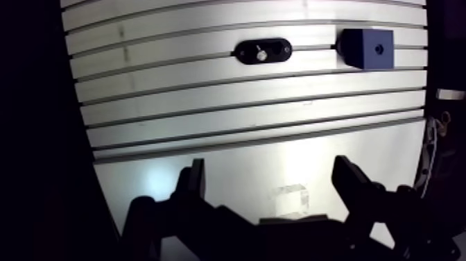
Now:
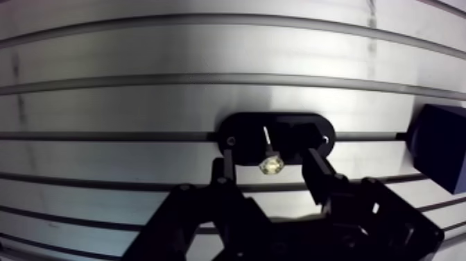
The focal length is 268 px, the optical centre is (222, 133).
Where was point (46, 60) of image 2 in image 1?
[142, 26]
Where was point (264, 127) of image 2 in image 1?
[257, 45]
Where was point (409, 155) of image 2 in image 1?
[341, 57]
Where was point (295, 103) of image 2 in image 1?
[270, 34]
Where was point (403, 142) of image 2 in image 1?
[334, 50]
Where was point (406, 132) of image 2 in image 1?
[335, 44]
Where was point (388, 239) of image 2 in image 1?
on the gripper
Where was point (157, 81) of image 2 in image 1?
[204, 31]
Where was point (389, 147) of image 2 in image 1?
[326, 53]
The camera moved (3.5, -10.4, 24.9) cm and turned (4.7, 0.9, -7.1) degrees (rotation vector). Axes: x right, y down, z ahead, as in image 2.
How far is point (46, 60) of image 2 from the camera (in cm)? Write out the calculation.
Same point in image 1: (142, 26)
Lens distortion: too large to triangulate
Depth by eye ~ 20.3 cm
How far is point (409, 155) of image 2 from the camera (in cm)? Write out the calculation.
Same point in image 1: (341, 57)
Lens distortion: too large to triangulate
Depth by eye ~ 24.1 cm
